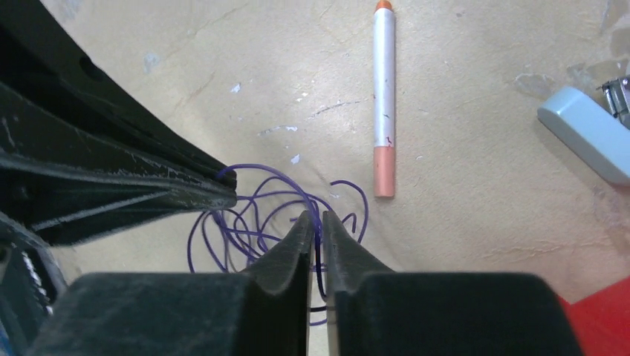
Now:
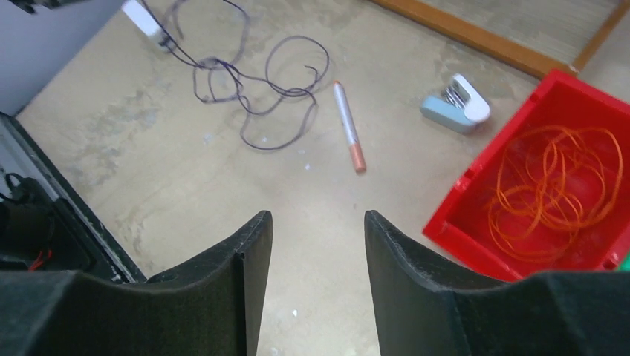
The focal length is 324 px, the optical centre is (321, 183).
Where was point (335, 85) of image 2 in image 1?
[379, 11]
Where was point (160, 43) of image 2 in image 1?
out of view
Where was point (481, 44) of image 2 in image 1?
out of view
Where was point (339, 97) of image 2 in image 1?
[381, 36]
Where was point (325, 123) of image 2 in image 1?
[344, 85]
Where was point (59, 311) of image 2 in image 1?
on the gripper
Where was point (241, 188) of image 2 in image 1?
hidden
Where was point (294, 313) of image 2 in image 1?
out of view
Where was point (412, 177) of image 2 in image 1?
[475, 239]
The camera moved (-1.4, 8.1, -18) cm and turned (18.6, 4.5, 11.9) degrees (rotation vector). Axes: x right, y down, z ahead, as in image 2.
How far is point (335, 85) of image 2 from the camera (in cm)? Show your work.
Same point in image 1: (379, 11)
Lens distortion: small
Corrected for the turn = (379, 11) rotated by (-18.6, -4.5, -11.9) degrees = (326, 125)
Shift in y = 125 − 85 = 40 px
Pixels from centre = 125 − 183 = -58 px
Depth = (focal length × move down − pixels from centre × move ahead) / shift = (324 × 8.1 − (-58) × (-18)) / 40 = (2624.4 − 1044) / 40 = 1580.4 / 40 = 39.5 cm
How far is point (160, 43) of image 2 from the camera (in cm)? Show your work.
Same point in image 1: out of view, so can't triangulate
Estimated depth ≈ 49.1 cm
